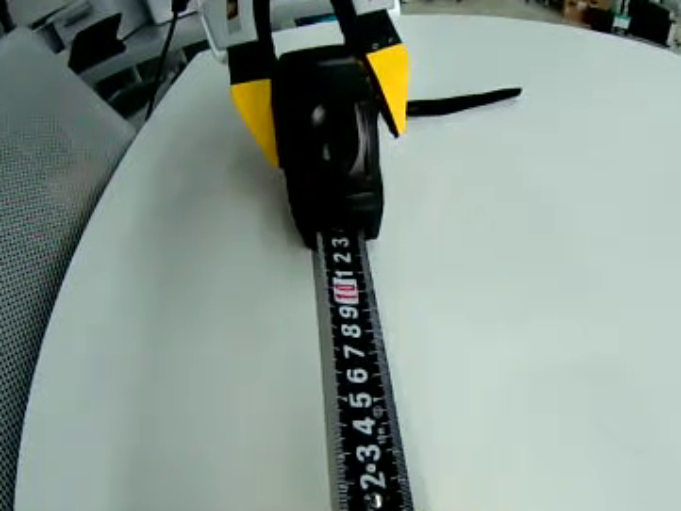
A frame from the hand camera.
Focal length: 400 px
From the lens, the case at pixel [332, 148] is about 166 millimetres away.
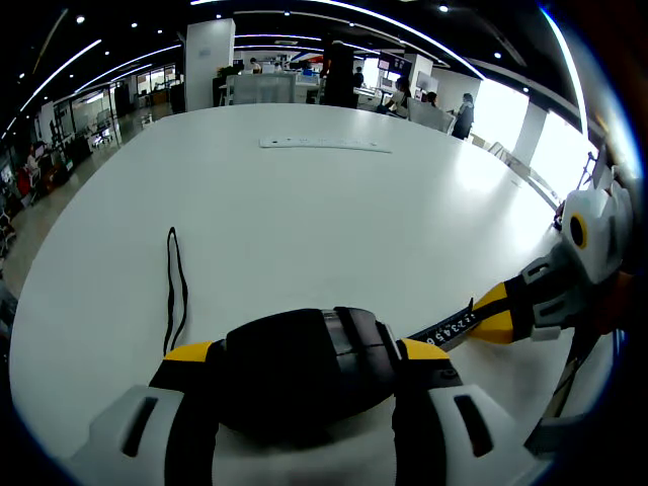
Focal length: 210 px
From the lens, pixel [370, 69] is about 3716 millimetres away.
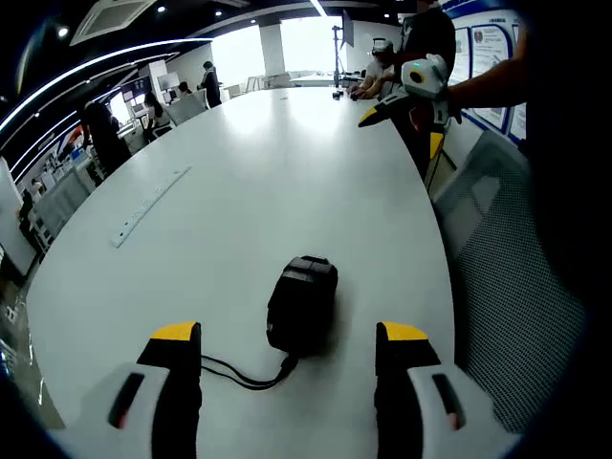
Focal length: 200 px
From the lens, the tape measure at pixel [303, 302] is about 135 millimetres away.
